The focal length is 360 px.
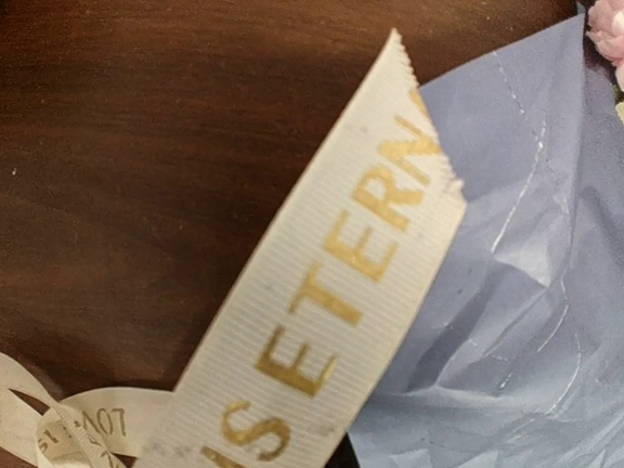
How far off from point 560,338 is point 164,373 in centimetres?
13.9

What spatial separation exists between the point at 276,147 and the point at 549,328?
10.9 cm

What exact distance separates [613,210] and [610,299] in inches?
1.40

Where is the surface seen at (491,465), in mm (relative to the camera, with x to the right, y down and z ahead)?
(71, 90, 111)

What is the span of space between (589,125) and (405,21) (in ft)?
0.266

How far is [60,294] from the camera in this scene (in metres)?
0.104

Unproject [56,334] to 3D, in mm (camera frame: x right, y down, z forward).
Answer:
(-91, 34, 105)

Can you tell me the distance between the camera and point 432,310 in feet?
0.316

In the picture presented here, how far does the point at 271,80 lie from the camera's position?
0.343 ft

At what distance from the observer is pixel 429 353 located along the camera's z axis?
0.317 feet

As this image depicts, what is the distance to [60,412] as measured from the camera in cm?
10.2

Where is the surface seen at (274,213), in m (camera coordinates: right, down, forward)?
(-0.011, -0.006, 0.108)

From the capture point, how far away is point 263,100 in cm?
10.5

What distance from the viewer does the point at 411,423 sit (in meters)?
0.099

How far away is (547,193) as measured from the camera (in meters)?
0.102

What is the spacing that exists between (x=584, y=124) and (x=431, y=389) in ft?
0.364

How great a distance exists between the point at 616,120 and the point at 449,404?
0.136m

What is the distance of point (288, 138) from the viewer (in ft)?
0.349
